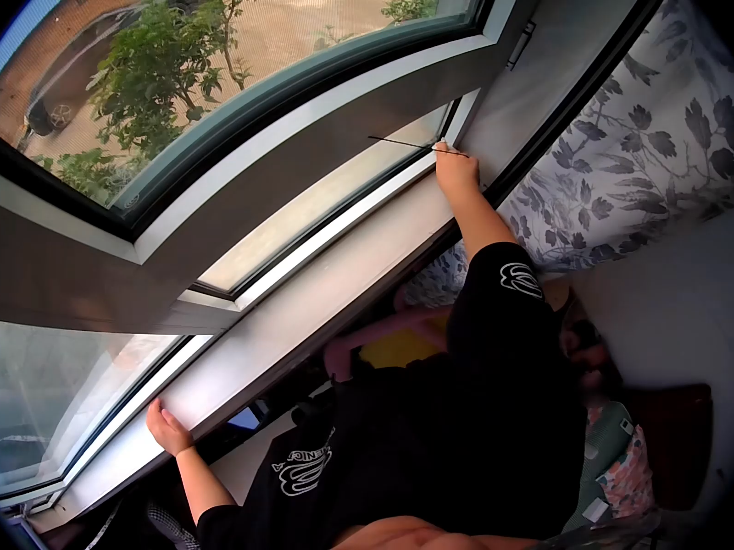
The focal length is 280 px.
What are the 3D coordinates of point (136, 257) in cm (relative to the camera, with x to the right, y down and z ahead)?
(-18.5, -1.5, 16.9)

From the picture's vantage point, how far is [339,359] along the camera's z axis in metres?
1.283

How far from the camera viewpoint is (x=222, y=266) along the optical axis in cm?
52.3

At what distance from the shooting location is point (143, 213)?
169 mm

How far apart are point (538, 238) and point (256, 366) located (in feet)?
1.696

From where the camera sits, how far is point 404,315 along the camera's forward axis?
1371 mm

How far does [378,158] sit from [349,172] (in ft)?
0.249

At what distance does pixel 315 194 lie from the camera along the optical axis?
56.5 cm

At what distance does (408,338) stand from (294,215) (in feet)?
3.184

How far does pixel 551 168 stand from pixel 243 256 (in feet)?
1.777

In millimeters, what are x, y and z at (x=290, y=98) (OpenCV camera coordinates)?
(-62, -145, 192)

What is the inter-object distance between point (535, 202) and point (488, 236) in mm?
94

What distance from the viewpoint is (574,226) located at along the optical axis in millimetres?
238

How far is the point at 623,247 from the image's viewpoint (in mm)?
207

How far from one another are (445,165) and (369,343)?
3.416 feet

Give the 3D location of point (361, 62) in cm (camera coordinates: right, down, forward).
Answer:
(-0.4, -19.2, 20.1)

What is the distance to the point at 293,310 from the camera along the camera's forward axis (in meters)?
0.509

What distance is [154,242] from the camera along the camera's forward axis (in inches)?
6.98
